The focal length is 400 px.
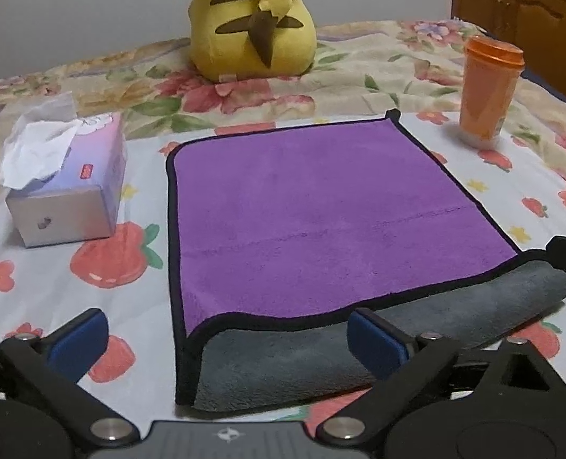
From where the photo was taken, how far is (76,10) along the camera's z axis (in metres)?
1.247

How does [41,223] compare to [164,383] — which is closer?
[164,383]

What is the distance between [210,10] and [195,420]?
0.630 m

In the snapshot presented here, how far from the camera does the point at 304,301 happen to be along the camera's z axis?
0.267 metres

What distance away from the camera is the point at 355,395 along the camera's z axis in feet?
0.711

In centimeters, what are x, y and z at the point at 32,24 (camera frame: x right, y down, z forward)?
(-99.9, -85.4, 121.1)

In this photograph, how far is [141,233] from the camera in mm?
323

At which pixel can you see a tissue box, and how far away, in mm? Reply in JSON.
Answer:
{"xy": [67, 193], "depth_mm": 281}

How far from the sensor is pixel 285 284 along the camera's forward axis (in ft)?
0.916

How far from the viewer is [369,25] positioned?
92.5 cm

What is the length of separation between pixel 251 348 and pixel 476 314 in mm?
151

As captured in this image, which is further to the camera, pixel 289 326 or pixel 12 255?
pixel 12 255

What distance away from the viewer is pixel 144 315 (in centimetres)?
25.6

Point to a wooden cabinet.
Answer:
[555, 20]

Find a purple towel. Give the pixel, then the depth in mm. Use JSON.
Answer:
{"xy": [321, 205], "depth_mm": 352}

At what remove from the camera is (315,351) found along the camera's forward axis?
0.224 m

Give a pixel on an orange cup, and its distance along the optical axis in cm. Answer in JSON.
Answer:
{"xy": [486, 96], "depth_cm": 41.2}

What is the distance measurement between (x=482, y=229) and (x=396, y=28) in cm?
80.9

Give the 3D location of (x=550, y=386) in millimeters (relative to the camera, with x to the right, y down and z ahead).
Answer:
(64, 36, 71)

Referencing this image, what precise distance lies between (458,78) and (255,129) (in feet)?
1.670

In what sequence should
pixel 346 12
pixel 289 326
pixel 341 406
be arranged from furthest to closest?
pixel 346 12 → pixel 289 326 → pixel 341 406
